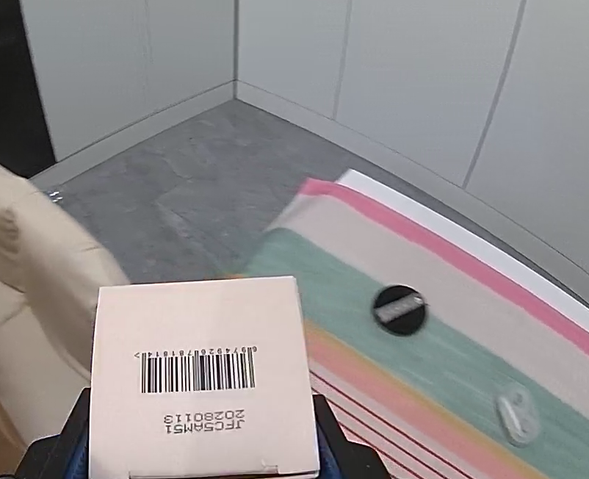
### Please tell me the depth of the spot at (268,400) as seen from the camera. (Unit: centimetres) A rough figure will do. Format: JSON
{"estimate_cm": 10}

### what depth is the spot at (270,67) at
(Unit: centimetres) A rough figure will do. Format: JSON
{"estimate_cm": 149}

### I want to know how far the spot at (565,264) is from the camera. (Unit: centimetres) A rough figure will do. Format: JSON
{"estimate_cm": 115}

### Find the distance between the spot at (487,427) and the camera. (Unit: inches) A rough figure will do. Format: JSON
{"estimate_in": 14}

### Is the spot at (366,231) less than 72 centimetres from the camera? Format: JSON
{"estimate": true}

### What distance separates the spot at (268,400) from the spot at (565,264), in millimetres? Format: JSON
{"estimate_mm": 1328}

